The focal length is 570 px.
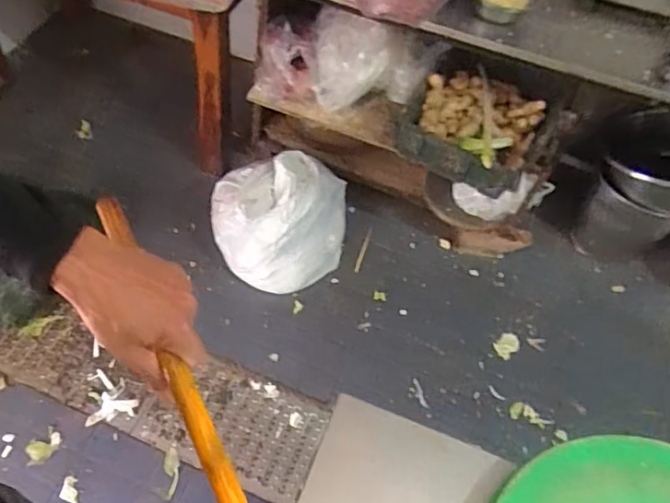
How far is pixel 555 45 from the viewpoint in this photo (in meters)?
1.391

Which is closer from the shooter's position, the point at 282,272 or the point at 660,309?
the point at 282,272

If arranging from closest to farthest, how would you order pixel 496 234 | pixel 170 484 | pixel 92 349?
pixel 170 484 → pixel 92 349 → pixel 496 234

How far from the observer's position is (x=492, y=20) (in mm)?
1451

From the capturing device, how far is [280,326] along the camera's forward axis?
1.727m

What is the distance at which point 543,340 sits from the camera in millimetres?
1816

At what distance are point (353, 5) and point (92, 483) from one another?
4.561 ft

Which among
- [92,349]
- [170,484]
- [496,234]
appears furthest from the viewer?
[496,234]

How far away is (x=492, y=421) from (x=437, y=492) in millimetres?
972

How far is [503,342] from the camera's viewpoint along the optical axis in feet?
5.794

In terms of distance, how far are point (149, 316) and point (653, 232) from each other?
170.6 centimetres

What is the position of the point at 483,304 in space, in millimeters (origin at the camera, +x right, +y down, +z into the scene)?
(461, 171, 1858)

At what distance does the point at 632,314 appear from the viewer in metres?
1.903

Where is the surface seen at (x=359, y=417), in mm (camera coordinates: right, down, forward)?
(31, 222, 755)

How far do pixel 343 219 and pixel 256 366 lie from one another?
54.4cm

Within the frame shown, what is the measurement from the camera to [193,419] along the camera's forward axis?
0.459 metres

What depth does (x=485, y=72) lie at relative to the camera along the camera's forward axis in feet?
5.401

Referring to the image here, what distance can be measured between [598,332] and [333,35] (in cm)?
121.1

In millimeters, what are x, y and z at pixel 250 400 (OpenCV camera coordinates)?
(-244, 424, 1577)

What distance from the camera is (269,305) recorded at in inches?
69.23

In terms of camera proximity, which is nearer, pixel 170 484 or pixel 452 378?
pixel 170 484

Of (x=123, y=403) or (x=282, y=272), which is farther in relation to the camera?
(x=282, y=272)

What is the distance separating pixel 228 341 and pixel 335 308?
0.349 meters
